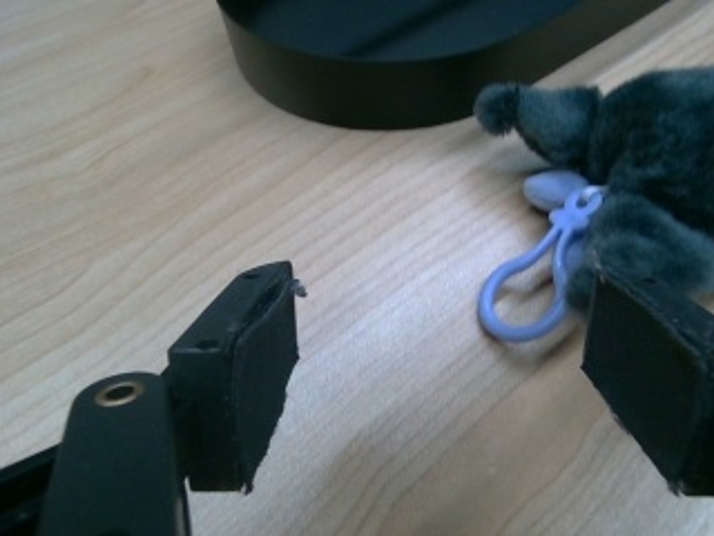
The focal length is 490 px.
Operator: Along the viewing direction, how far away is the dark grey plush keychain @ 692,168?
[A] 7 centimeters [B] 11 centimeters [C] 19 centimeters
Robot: [B]
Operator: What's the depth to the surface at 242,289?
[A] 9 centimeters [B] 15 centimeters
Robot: [A]
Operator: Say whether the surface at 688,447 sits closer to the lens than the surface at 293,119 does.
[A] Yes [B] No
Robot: [A]
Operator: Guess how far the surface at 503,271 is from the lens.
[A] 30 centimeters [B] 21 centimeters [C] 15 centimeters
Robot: [C]
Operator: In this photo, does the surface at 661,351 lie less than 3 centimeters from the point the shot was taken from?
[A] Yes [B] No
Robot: [B]
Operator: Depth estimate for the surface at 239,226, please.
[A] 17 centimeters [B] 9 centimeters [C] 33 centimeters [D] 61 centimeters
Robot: [A]
